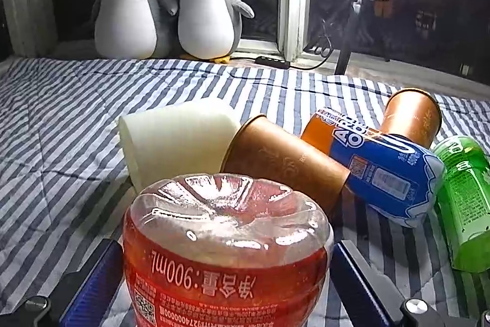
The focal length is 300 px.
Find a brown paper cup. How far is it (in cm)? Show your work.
Position in the image: (263, 150)
Endpoints: (233, 139), (343, 185)
Apparent size = √((343 - 233)² + (185 - 139)²) = 119 px
Actual size ≈ 8.7 cm
Depth = focal length × actual size / apparent size = 300 × 8.7 / 119 = 21.9 cm
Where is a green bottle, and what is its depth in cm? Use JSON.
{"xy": [478, 222], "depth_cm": 16.2}
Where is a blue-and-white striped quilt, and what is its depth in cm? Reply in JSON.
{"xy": [1, 206], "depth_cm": 25.1}
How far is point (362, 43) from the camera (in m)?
0.577
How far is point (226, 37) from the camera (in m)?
0.548
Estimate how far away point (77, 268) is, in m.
0.202
